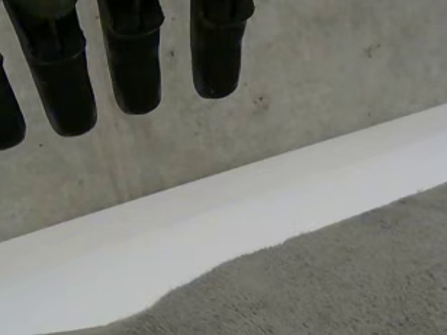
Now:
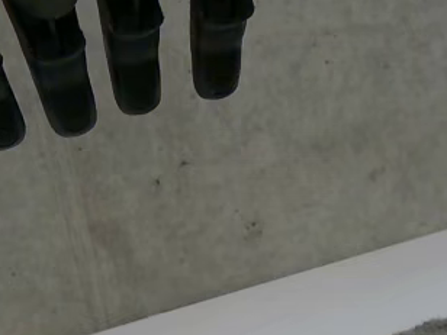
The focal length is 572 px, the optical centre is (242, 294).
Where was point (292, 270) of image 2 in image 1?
[296, 145]
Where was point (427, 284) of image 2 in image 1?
[429, 149]
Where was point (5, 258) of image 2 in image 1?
[32, 129]
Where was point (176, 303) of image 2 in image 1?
[192, 176]
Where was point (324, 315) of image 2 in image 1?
[340, 176]
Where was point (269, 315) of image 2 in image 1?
[287, 180]
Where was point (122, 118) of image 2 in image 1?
out of view
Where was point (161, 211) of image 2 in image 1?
[176, 83]
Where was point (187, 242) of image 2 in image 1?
[201, 116]
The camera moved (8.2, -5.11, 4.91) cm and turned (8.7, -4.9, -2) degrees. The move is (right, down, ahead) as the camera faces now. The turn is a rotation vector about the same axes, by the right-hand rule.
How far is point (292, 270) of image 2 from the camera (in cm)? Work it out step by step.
In image 1: (296, 145)
Lens distortion: small
Without the rotation = (296, 145) rotated by (-8.7, 4.9, 2) degrees = (347, 236)
Parallax in x = 347 - 292 = 55 px
Pixels from centre = 347 - 242 = 105 px
Depth = (focal length * move right - pixels from centre * move ahead) / parallax = (572 * 8.2 - 105 * 4.91) / 55 = (4690.4 - 515.55) / 55 = 4174.85 / 55 = 75.9 cm
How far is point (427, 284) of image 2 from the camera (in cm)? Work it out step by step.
In image 1: (429, 149)
Lens distortion: small
Without the rotation = (429, 149) rotated by (-8.7, 4.9, 2) degrees = (483, 243)
Parallax in x = 483 - 427 = 56 px
Pixels from centre = 483 - 242 = 241 px
Depth = (focal length * move right - pixels from centre * move ahead) / parallax = (572 * 8.2 - 241 * 4.91) / 56 = (4690.4 - 1183.31) / 56 = 3507.09 / 56 = 62.6 cm
